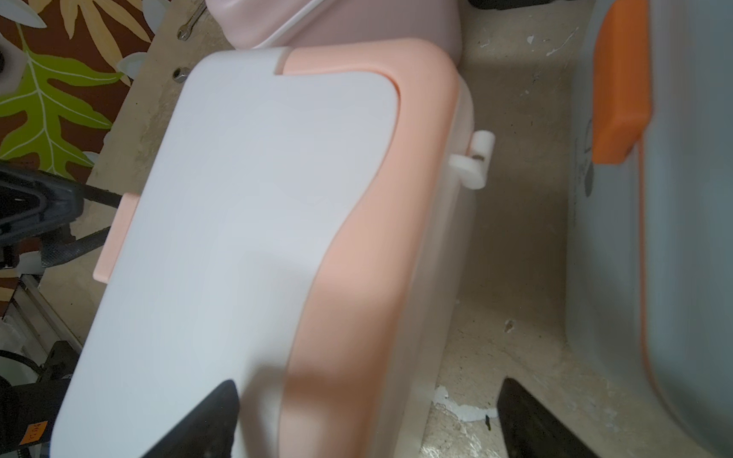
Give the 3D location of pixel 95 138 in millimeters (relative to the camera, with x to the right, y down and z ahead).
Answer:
(-517, -160, 547)

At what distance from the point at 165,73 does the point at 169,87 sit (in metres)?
0.032

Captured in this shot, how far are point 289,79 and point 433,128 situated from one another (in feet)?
0.222

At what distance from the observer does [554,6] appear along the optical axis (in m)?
0.249

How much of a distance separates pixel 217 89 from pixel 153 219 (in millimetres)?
65

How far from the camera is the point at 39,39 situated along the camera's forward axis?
1.507ft

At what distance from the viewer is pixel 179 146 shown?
0.140 meters

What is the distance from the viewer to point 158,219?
132 millimetres

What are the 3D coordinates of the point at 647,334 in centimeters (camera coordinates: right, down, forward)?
(7.8, 2.7, 7.9)

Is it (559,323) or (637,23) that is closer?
(637,23)

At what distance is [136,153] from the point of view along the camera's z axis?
45.8 cm

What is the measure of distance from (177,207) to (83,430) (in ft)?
0.308

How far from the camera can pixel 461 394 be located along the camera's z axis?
0.683 ft

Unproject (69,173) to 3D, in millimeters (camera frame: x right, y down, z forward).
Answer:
(-548, -95, 530)

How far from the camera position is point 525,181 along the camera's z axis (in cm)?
22.6

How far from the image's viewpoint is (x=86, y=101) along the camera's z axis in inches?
20.63

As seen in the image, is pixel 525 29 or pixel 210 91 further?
pixel 525 29

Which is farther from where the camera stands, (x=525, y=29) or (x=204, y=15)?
(x=204, y=15)

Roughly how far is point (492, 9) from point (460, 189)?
253 millimetres

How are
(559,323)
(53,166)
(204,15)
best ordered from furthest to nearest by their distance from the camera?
1. (53,166)
2. (204,15)
3. (559,323)

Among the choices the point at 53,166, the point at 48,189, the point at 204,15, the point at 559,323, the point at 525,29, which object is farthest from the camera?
the point at 53,166

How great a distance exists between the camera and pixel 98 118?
54.4 cm

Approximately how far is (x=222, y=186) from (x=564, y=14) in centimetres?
30.1
